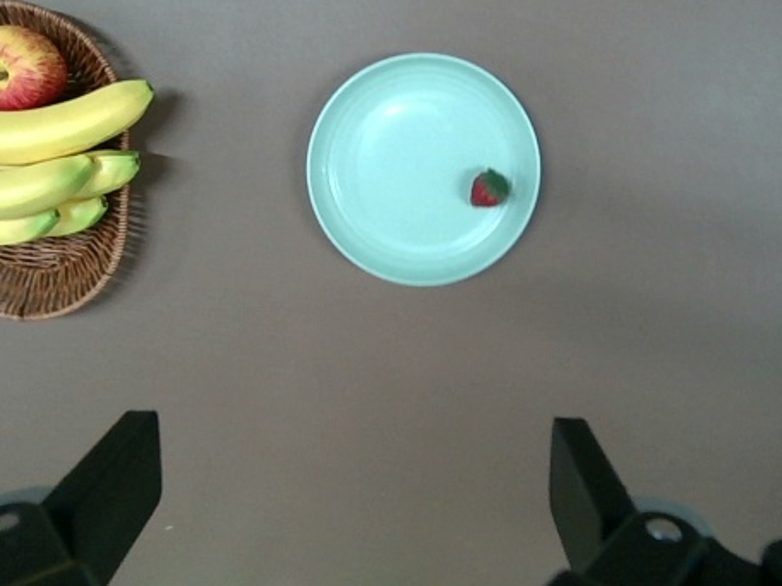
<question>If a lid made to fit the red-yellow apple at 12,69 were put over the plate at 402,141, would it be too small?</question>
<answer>yes</answer>
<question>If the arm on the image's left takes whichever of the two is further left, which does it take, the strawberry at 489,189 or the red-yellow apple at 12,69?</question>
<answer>the red-yellow apple</answer>
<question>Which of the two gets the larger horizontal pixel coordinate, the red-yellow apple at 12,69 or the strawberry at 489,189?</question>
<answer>the strawberry</answer>
